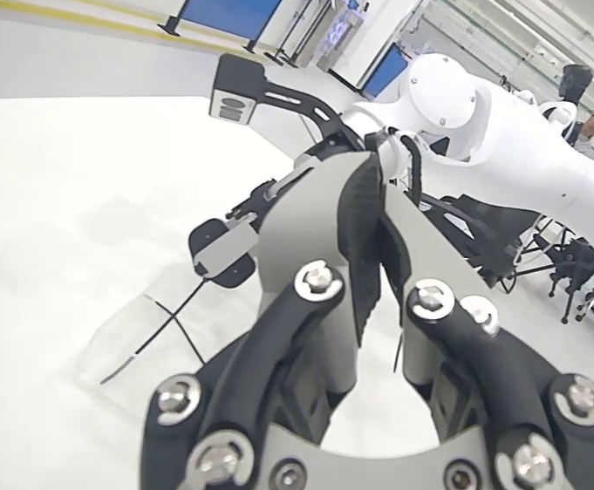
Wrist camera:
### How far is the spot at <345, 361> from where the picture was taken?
10.0 centimeters

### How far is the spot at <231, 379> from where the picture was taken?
7.7 centimeters

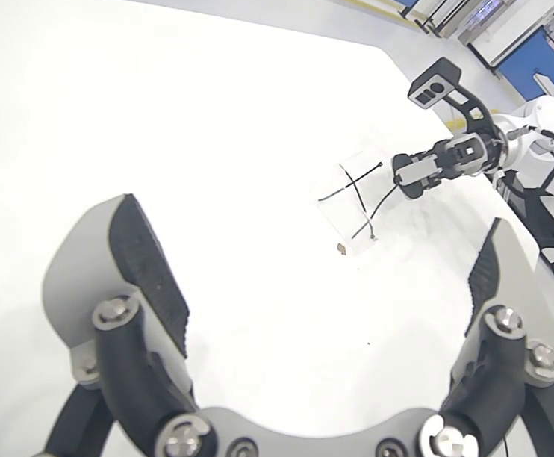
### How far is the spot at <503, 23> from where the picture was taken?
366.5 centimeters

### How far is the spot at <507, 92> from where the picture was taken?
388.4 centimeters

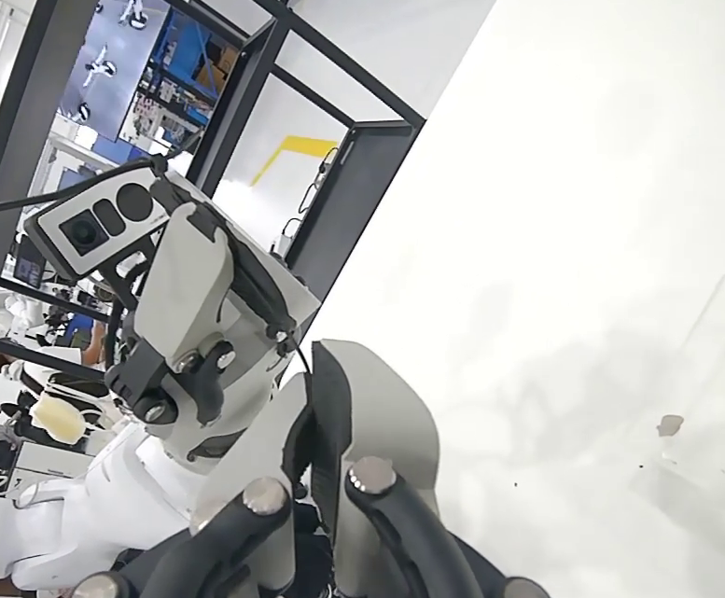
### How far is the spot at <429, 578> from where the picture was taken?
6.3 centimeters

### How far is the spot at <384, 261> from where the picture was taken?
52.8 centimeters

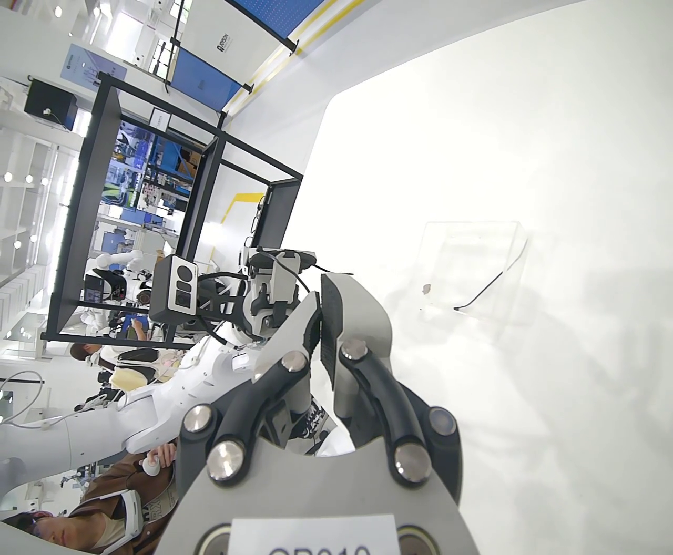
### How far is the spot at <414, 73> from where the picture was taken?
42.7 centimeters

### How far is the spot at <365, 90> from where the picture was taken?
53.0 centimeters

